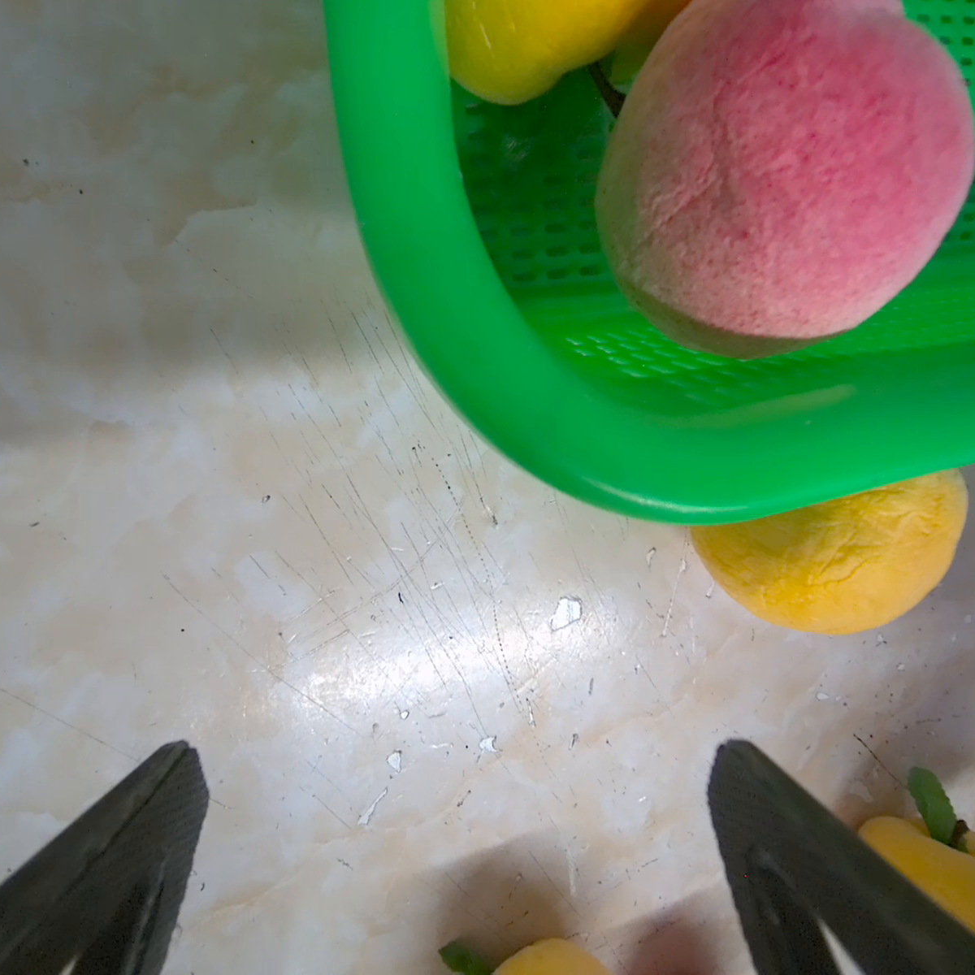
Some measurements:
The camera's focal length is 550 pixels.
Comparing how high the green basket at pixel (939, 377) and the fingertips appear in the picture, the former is higher.
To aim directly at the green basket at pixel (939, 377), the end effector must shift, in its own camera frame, up.
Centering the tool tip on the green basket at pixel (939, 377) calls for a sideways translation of 10.3 cm right.
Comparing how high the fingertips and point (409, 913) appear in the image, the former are higher.
